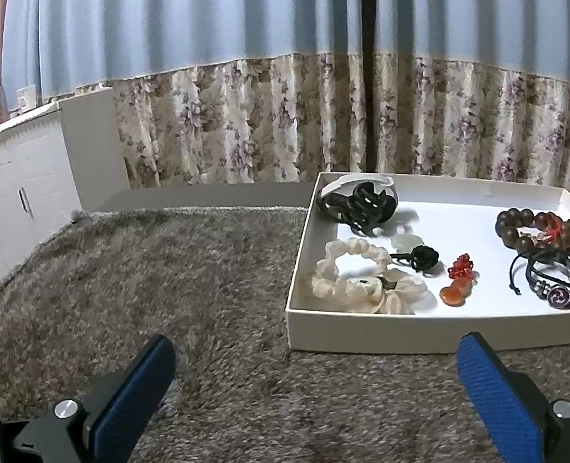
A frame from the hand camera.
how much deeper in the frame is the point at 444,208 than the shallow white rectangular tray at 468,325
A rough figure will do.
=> 196mm
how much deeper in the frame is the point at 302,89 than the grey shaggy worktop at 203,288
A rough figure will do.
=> 1079mm
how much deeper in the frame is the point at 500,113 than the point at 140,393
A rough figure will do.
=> 1208mm
